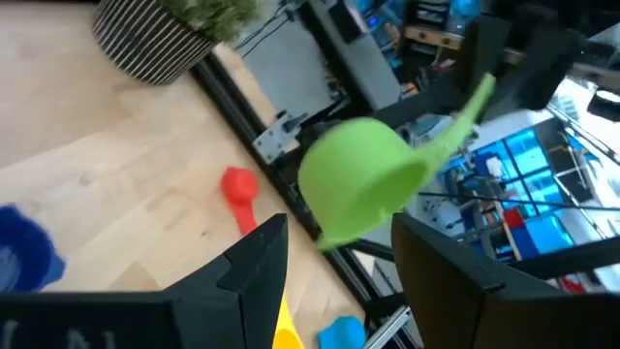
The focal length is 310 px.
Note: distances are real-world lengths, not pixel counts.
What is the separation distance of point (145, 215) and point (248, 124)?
272 mm

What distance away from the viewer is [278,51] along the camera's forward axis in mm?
2763

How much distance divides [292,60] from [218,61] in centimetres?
248.9

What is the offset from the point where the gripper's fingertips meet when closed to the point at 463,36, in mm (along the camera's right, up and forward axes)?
(97, 119, 112)

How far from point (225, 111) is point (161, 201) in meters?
0.221

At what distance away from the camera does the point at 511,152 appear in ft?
14.553

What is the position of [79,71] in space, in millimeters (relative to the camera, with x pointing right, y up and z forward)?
(-280, 128, 373)

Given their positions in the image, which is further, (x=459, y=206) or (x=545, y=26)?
(x=459, y=206)

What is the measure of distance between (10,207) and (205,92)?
361 mm

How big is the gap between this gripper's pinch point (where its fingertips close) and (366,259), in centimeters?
69.6

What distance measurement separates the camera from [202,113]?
1.708 feet

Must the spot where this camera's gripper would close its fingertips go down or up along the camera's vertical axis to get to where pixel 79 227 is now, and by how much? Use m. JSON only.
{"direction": "down", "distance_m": 0.030}

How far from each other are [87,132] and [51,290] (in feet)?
0.565

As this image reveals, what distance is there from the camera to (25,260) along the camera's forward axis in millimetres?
248

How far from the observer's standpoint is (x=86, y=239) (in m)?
0.308

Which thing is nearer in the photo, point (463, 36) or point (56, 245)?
point (463, 36)

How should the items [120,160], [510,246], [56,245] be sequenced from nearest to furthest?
[56,245] < [120,160] < [510,246]

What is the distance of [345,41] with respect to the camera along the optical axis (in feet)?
2.987

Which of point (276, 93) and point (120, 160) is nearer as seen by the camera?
point (120, 160)

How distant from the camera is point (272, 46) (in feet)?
8.949

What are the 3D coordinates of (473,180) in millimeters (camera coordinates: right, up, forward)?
(2395, -49, 4651)

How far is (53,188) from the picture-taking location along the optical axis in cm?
30.3

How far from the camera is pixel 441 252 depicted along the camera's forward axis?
0.248ft

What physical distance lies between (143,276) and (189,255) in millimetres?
63

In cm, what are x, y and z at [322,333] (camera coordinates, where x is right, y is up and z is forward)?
(1.6, -26.4, 53.1)

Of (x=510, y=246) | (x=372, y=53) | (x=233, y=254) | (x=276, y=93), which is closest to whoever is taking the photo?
(x=233, y=254)

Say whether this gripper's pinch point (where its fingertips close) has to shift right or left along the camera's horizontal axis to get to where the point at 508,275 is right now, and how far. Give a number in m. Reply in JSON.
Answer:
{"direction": "right", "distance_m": 0.030}
